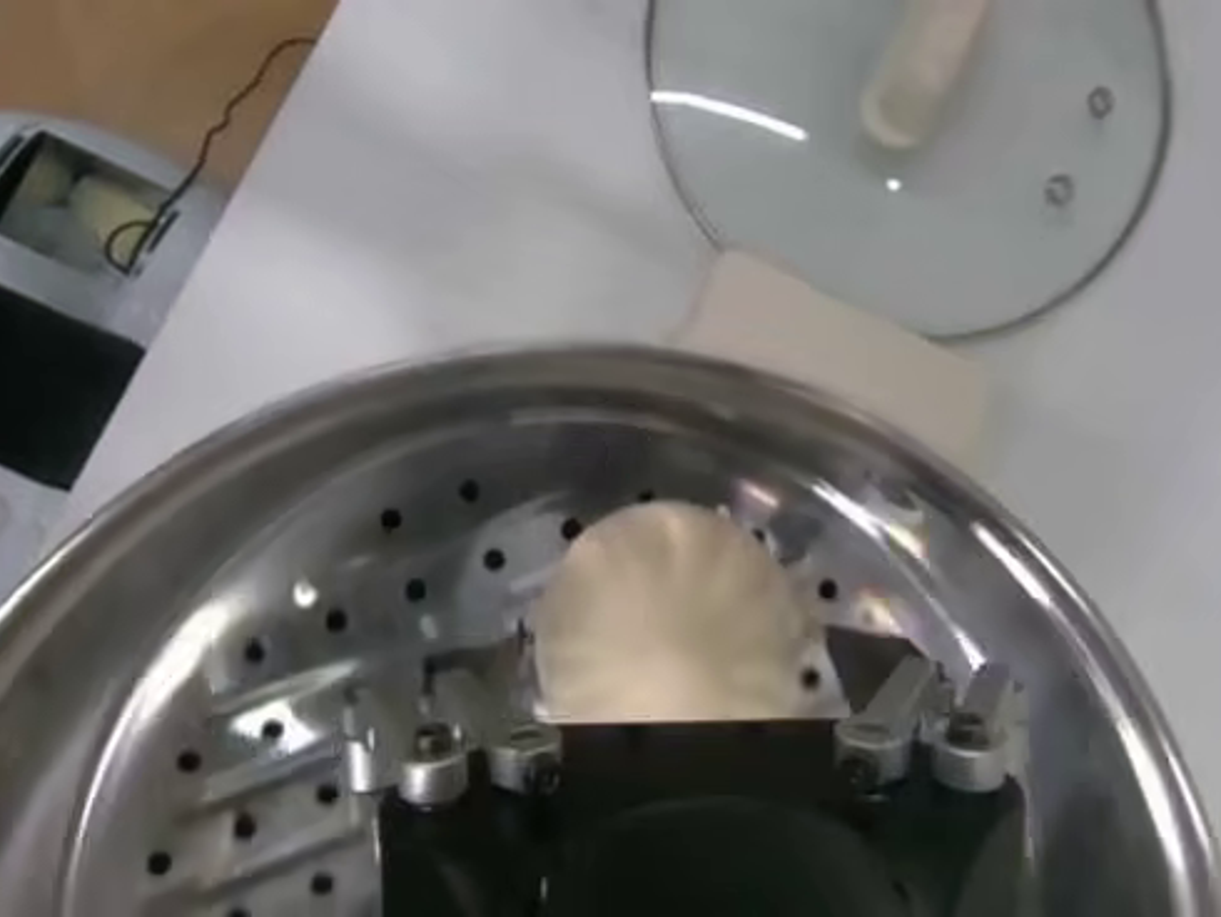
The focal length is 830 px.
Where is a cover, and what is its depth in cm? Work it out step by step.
Location: (978, 173)
Opposite edges: (669, 169), (1157, 169)
Apparent size = 1157 - 669 = 488 px
Real size ≈ 26.6 cm
Depth = focal length × real size / apparent size = 830 × 26.6 / 488 = 45.2 cm
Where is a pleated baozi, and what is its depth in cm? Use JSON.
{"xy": [656, 606], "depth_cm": 23.3}
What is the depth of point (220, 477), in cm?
24.0
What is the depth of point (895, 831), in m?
0.14
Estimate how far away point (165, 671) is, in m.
0.25
